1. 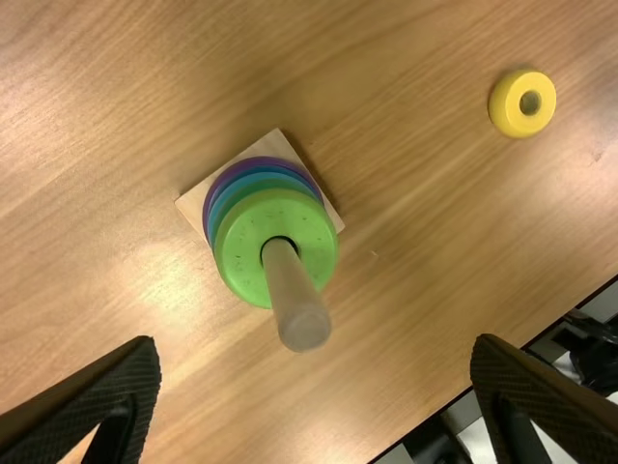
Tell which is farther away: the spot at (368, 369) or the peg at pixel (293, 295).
The spot at (368, 369)
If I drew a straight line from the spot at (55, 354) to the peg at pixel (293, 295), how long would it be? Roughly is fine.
253 mm
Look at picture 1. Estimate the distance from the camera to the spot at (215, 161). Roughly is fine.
260 mm
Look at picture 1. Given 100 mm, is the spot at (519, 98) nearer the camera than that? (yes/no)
No
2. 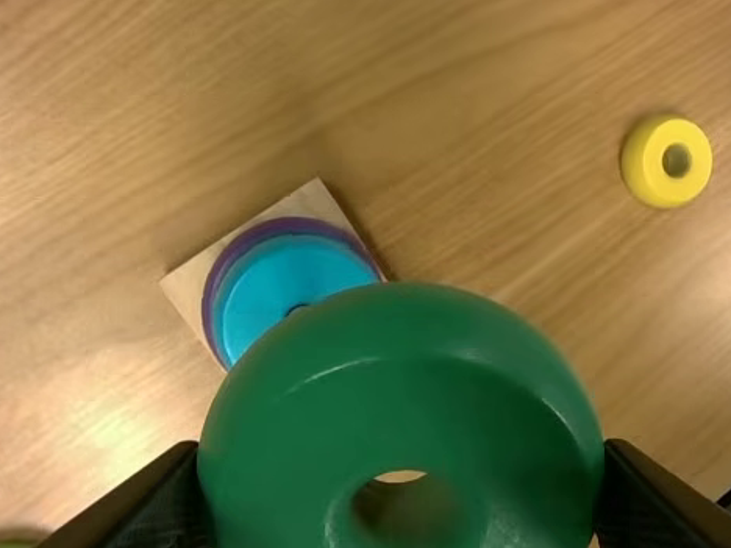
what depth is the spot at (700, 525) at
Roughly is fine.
63 mm
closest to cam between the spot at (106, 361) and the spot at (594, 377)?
The spot at (106, 361)
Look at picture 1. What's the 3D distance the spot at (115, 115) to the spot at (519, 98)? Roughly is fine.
280 mm
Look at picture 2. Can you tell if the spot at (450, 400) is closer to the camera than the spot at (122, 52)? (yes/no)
Yes
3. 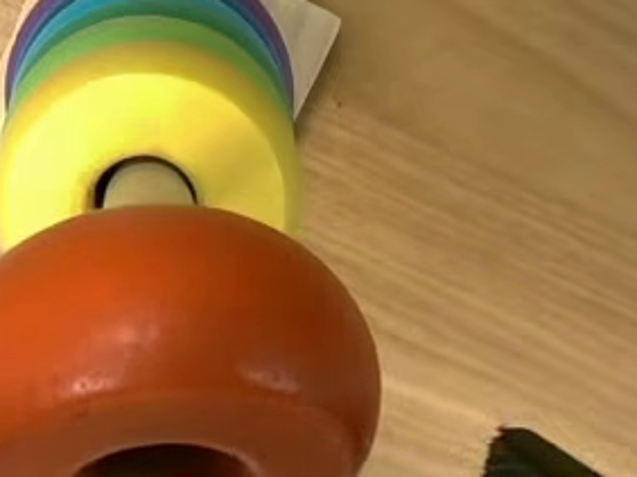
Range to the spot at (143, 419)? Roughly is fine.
73 mm
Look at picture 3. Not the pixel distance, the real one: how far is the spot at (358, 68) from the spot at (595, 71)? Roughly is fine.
74 mm
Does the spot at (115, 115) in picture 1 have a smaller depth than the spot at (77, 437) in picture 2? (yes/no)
Yes
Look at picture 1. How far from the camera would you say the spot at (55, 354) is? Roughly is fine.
267 mm
